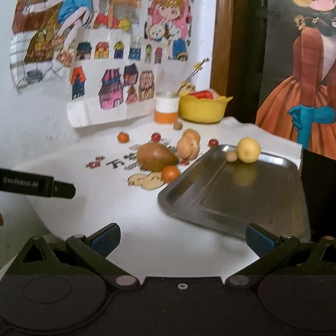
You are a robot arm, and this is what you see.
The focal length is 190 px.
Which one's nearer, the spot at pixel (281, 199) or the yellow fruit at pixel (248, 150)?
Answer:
The spot at pixel (281, 199) is closer to the camera.
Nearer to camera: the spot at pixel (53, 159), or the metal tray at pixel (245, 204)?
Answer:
Pretty sure it's the metal tray at pixel (245, 204).
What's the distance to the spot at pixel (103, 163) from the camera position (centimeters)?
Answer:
It's 37.5 centimetres away.
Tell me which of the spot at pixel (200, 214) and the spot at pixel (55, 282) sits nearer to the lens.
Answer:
The closer one is the spot at pixel (55, 282).
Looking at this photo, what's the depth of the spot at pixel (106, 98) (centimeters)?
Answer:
48.5 centimetres or so.
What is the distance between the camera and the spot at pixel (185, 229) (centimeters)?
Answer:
Close to 22.6 centimetres.
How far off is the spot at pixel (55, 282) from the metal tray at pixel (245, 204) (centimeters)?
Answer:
I get 26.8 centimetres.
